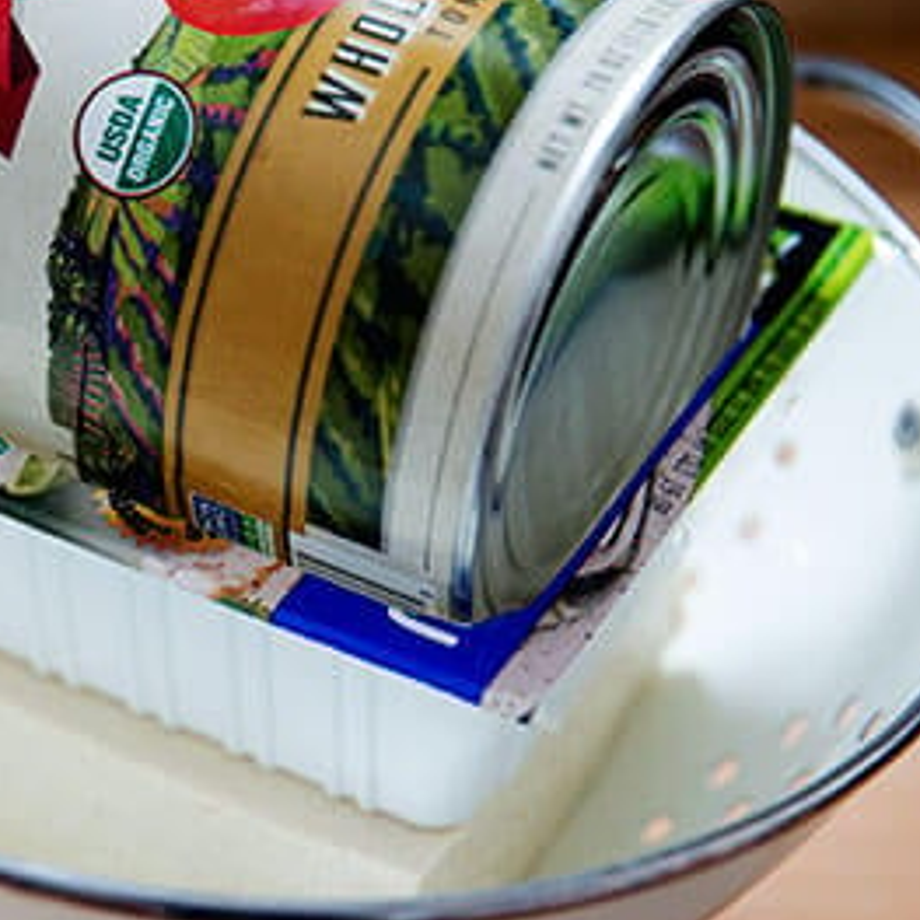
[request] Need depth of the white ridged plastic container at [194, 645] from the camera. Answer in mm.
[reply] 601 mm
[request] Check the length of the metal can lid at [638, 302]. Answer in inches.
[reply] 3.8 in
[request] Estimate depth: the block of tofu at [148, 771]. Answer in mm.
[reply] 604 mm
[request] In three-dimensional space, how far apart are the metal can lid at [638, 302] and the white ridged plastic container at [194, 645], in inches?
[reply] 3.7 in
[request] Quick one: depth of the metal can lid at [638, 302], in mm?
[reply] 557 mm
